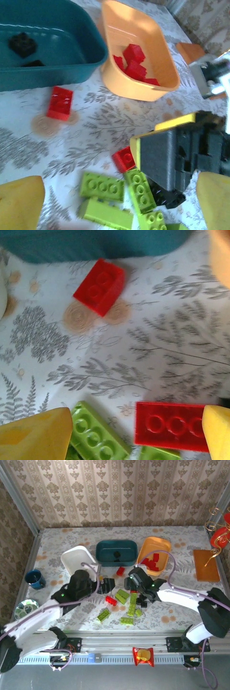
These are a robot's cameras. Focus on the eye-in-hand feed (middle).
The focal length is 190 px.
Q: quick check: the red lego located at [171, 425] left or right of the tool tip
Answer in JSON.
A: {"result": "right"}
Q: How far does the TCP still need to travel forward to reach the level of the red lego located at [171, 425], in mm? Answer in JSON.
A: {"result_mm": 32}
